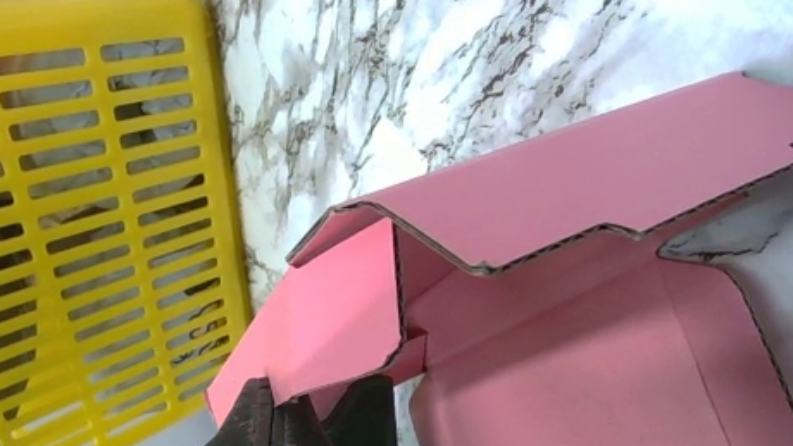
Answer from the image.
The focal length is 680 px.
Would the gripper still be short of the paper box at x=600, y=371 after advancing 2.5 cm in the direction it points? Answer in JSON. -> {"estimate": false}
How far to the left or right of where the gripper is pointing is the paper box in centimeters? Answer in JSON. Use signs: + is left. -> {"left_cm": -7.6}
